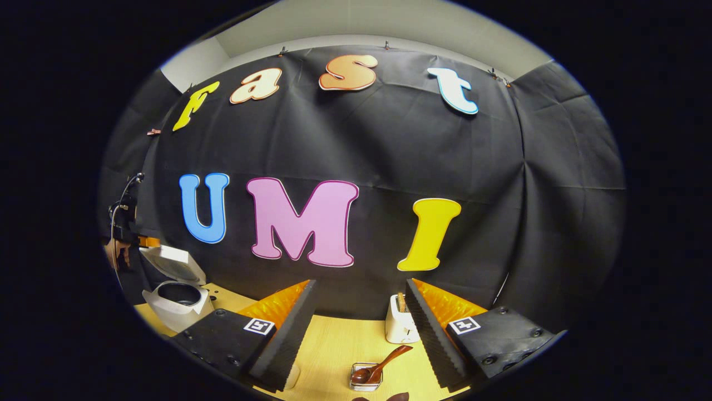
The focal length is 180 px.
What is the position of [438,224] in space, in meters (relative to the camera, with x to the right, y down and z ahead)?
(0.265, 0.071, 0.540)

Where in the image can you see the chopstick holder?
[366,387]

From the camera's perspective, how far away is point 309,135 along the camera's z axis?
0.49 meters

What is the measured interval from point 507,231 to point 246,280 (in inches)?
42.81

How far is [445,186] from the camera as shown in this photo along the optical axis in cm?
51.7

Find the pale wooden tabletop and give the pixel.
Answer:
(334,345)

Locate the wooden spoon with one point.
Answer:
(381, 365)

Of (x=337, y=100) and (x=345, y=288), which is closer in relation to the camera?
(x=337, y=100)

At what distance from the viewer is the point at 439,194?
52.2 cm

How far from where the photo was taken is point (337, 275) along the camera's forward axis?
0.59 metres

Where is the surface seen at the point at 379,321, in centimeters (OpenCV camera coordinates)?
(10.0, 59.3, 64.2)

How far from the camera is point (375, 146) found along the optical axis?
50.7 cm

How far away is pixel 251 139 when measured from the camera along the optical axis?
1.550ft

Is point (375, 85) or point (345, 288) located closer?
point (375, 85)

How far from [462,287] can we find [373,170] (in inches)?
23.89

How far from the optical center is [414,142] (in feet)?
1.64

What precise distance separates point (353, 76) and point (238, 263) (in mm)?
898

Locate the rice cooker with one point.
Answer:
[177, 298]

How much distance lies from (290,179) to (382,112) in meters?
0.38

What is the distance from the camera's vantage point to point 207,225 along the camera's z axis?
1.680 feet
